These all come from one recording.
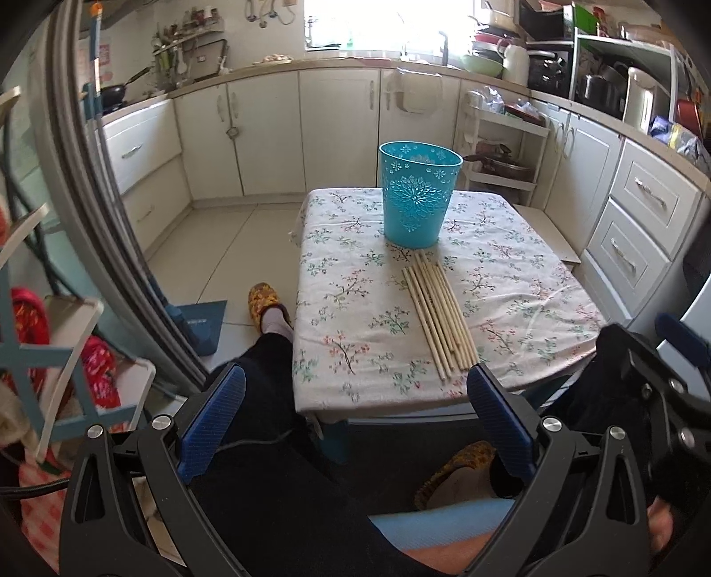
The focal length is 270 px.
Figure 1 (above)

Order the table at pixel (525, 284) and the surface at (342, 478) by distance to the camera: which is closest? The table at pixel (525, 284)
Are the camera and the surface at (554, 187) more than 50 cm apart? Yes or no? Yes
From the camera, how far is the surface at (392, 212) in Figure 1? 43.3 cm
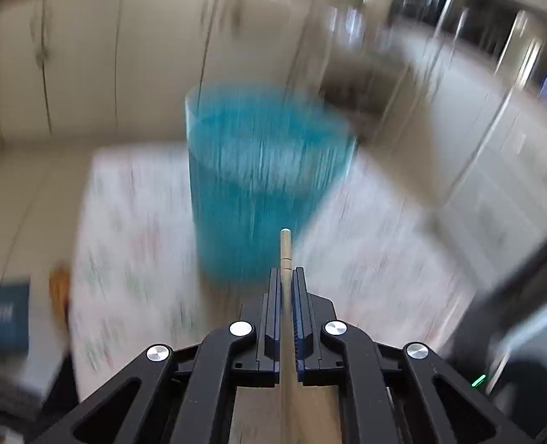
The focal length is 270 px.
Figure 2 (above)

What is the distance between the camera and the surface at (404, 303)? 30.0 cm
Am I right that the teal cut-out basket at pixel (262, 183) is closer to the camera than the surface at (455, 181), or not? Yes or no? Yes
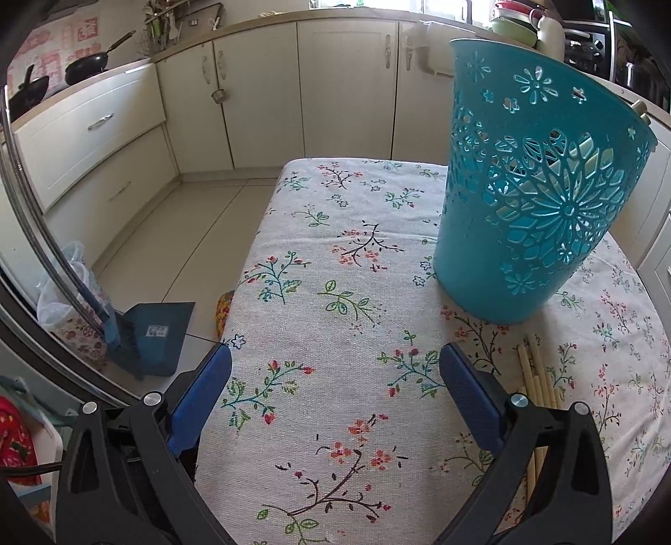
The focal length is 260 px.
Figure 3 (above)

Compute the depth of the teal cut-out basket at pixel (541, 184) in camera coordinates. 7.9 cm
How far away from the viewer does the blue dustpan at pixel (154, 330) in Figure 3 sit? 59.5 cm
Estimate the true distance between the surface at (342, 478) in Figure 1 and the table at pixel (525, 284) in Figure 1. 57.4 cm
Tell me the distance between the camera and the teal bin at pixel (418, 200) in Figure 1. 39.0 cm
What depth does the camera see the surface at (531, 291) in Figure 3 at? 12.0 cm
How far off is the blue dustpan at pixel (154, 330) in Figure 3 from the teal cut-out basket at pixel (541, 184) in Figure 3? 81.8 cm
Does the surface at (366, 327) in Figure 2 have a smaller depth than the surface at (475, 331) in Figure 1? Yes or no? Yes
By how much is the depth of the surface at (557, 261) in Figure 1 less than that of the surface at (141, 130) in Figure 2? 60.7 cm
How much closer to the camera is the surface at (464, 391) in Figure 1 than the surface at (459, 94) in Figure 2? 36.9 cm
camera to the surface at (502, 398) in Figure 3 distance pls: 6.7 cm
